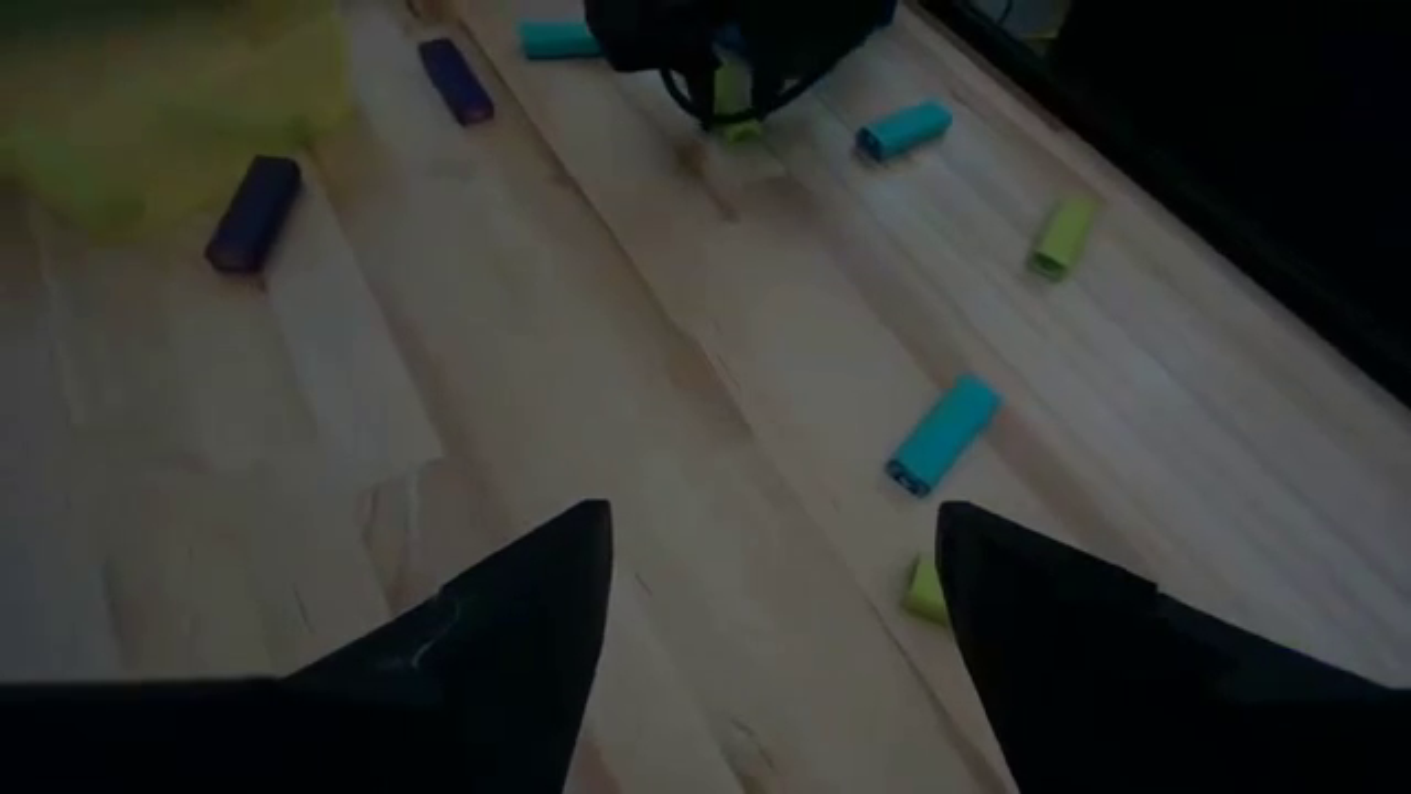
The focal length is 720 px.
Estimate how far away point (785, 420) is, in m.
0.379
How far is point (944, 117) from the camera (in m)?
0.528
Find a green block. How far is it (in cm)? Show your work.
Pixel: (922, 603)
Edges: (924, 554), (924, 618)
Size in the image = 618 - 554 = 64 px
True size ≈ 2.9 cm
Distance = focal length · true size / size in the image = 720 · 2.9 / 64 = 32.6 cm
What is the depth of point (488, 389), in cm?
36.4
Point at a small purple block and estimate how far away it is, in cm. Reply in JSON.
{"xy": [448, 69], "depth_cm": 48.0}
